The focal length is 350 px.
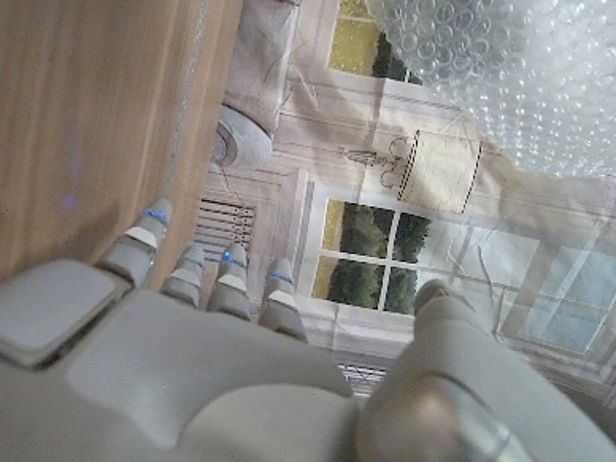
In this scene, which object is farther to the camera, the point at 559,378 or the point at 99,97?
the point at 559,378

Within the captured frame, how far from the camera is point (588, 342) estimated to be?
70.7 centimetres

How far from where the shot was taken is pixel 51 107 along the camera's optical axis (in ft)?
0.354

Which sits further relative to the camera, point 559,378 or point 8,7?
point 559,378

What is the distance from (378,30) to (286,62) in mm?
148

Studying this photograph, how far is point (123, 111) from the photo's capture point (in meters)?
0.169

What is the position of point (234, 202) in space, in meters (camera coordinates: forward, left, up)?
(0.585, 0.128, 0.045)

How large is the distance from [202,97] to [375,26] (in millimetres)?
339

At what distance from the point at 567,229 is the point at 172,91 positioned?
0.659m

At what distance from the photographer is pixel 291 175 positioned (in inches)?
23.75

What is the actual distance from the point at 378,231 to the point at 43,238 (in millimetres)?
569

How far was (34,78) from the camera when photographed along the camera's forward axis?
3.77 inches

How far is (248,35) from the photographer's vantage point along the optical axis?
0.562 meters

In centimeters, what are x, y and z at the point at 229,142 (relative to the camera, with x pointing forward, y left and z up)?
(57.4, 13.4, 13.7)

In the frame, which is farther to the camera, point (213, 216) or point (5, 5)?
point (213, 216)

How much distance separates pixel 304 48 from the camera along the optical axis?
0.574m

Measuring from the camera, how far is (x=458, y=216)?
650mm
